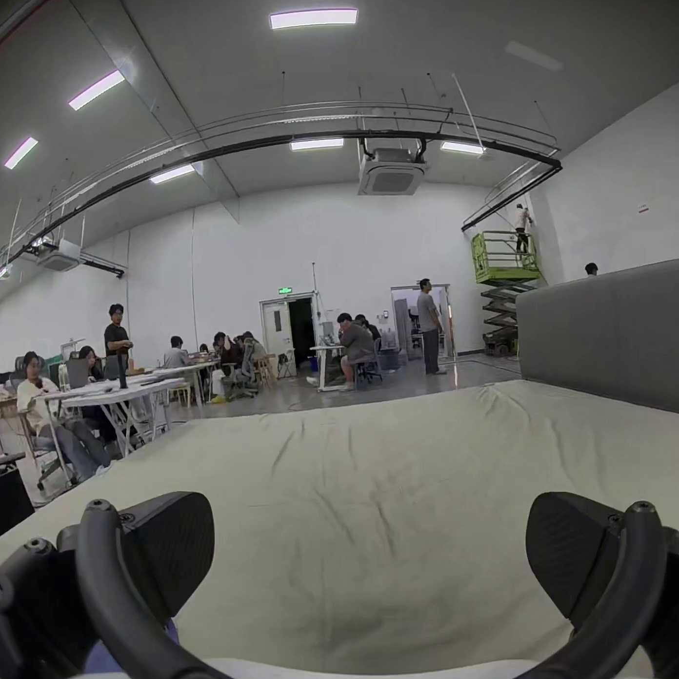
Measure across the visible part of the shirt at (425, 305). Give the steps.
Actual size ≈ 74.0 cm
Edge pixels: (424, 292), (429, 330)
Size in pixels = √((429 − 424)² + (330 − 292)²) = 38 px
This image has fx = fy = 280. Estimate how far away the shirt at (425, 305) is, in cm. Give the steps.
Depth = focal length × actual size ÷ size in pixels = 280 × 74.0 ÷ 38 = 545.3 cm
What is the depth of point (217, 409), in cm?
385.5
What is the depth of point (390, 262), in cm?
726.6
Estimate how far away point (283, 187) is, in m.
6.67
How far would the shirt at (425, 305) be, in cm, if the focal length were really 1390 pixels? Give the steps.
Depth = focal length × actual size ÷ size in pixels = 1390 × 74.0 ÷ 38 = 2706.8 cm
